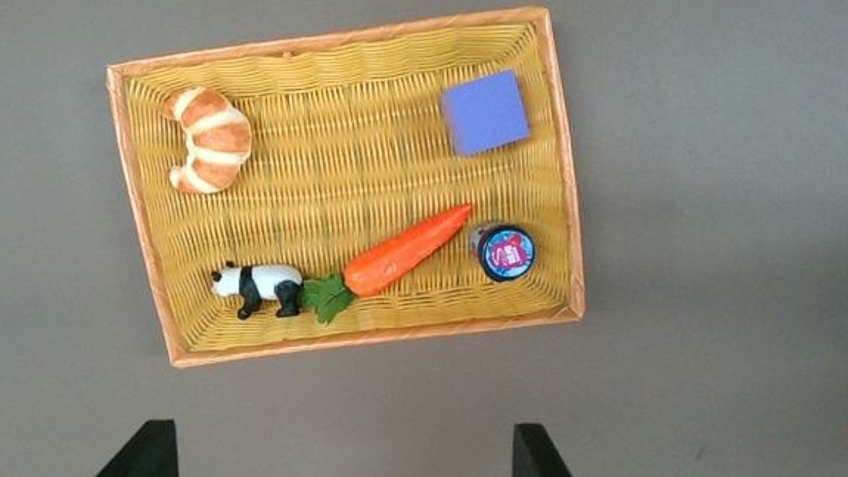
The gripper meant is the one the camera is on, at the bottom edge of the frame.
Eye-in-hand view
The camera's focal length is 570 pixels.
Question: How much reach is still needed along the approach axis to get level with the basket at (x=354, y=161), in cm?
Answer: roughly 41.8 centimeters

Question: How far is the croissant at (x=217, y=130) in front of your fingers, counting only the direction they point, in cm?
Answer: roughly 37.0 centimeters

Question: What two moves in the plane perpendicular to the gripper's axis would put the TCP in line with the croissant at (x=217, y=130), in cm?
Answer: left 13.9 centimeters, up 13.1 centimeters

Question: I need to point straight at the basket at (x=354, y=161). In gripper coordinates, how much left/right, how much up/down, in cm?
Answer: left 1.7 centimeters, up 10.5 centimeters

